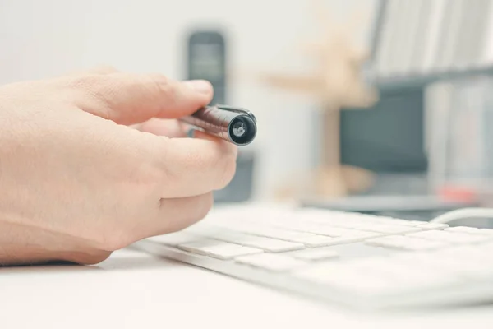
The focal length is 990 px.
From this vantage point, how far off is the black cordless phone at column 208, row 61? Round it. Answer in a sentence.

The black cordless phone at column 208, row 61 sits 1.03 meters from the camera.

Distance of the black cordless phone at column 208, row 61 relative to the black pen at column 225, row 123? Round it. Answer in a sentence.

A string stretched from the black pen at column 225, row 123 to the black cordless phone at column 208, row 61 would measure 0.56 meters.

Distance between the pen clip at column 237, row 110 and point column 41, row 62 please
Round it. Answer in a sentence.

The estimated distance from point column 41, row 62 to the pen clip at column 237, row 110 is 0.75 meters.

